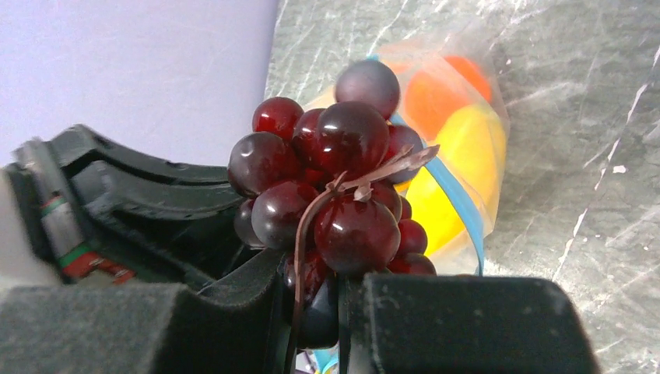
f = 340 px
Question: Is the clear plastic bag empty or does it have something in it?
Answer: The bag has yellow and orange items in it.

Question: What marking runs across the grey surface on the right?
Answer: Pale, whitish vein-like lines

Question: So how far away from us is the brown stem at pixel 302,227 in this picture?
Answer: 3.7 in

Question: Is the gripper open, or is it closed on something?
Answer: It is closed around a bunch of dark red grapes.

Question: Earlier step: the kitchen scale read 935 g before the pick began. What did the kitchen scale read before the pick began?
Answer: 935 g

